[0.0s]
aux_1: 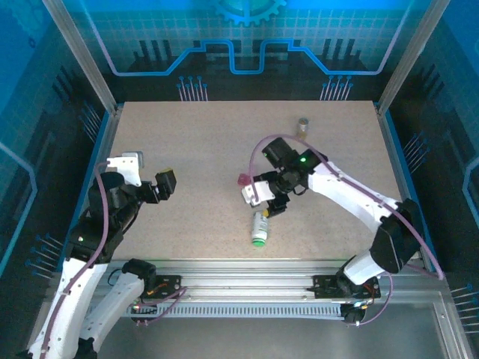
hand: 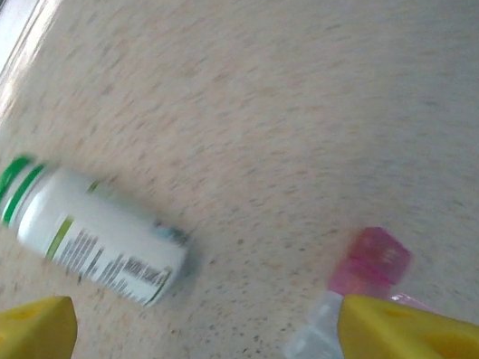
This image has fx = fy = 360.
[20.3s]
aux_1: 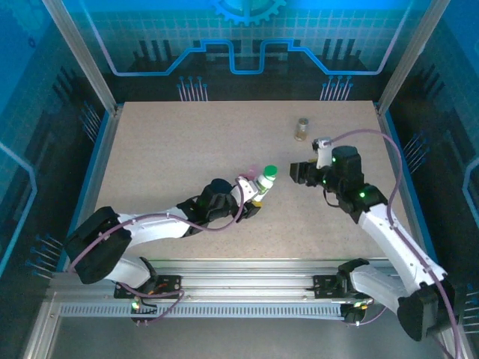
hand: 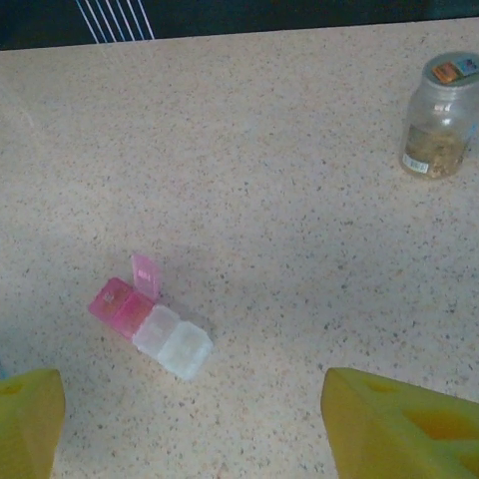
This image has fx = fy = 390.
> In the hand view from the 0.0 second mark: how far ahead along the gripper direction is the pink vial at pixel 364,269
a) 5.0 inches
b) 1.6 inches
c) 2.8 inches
a) 5.0 inches
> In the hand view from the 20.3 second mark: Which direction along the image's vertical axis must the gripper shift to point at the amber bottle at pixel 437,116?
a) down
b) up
b) up
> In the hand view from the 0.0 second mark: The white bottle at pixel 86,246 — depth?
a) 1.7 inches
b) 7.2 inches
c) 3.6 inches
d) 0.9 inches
b) 7.2 inches
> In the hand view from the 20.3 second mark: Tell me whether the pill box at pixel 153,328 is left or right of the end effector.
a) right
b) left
b) left
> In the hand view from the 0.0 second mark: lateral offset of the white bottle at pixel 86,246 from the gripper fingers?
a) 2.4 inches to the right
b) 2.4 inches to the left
b) 2.4 inches to the left
